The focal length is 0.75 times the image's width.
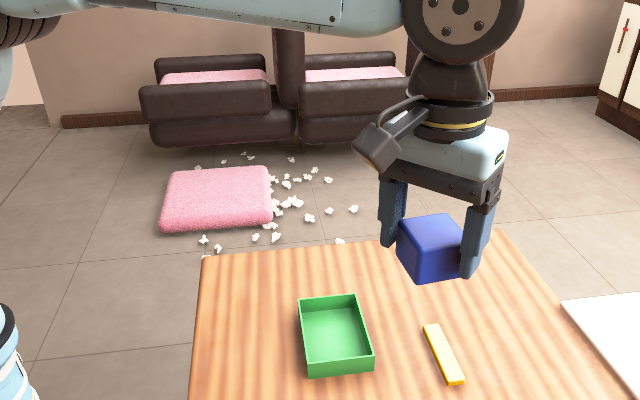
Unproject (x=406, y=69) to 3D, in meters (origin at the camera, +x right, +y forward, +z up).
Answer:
(0.592, 3.327, 0.894)

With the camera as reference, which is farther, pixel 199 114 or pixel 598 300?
pixel 199 114

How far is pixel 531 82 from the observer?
4175 millimetres

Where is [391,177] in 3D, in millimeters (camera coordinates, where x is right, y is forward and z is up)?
(63, 429, 20)

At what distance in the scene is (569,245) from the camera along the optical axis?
2.413m

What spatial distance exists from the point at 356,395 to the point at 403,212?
381mm

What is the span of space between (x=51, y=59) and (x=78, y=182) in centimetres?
113.6

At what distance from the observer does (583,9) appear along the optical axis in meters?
3.912

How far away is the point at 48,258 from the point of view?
236.8 cm

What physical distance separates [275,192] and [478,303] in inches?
82.02

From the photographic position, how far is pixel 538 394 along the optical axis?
0.732 meters

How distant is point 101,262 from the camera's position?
233.7 centimetres

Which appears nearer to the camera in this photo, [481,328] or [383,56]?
[481,328]

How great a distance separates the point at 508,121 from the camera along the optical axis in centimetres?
380.3

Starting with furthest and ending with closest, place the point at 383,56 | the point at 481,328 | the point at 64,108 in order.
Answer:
the point at 64,108
the point at 383,56
the point at 481,328

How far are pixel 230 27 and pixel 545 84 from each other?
2.698 meters

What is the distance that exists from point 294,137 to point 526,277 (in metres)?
2.757

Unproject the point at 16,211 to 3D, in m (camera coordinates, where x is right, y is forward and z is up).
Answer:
(-1.713, 2.742, -0.065)

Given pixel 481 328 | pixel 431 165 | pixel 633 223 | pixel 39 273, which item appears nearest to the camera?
pixel 431 165

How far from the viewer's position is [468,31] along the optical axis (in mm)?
324

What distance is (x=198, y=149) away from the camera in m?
3.422

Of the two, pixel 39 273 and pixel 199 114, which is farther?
pixel 199 114

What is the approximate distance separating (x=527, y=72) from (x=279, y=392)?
160.66 inches
